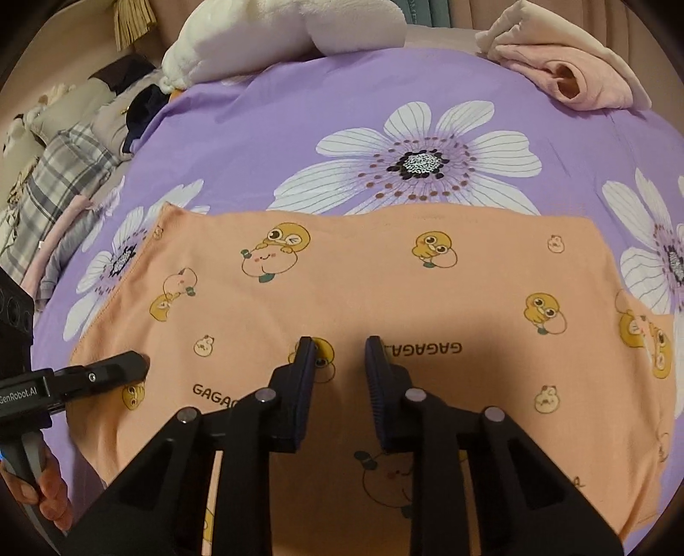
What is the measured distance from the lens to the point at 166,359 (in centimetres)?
12.3

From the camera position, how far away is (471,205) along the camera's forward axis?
0.166 m

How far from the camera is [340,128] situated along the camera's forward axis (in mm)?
265

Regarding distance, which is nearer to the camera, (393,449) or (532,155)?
(393,449)

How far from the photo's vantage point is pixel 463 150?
20.2cm

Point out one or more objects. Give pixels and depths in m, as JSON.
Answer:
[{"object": "purple floral bedsheet", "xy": [265, 128], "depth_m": 0.300}]

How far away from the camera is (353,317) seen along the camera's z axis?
124 millimetres

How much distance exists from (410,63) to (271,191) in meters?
0.270

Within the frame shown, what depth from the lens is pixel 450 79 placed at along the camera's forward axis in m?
0.244

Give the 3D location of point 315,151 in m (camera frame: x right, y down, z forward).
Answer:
(-0.029, -0.134, 0.250)

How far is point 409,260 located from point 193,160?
1.167ft

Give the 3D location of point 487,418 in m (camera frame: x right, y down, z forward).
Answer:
(0.045, 0.043, 0.064)

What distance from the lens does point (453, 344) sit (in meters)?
0.107

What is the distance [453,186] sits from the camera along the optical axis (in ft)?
0.591

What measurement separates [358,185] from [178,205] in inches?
8.33

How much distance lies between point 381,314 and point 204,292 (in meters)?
0.110

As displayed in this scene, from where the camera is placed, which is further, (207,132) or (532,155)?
(207,132)

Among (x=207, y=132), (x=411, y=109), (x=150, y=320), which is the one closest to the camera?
(x=150, y=320)
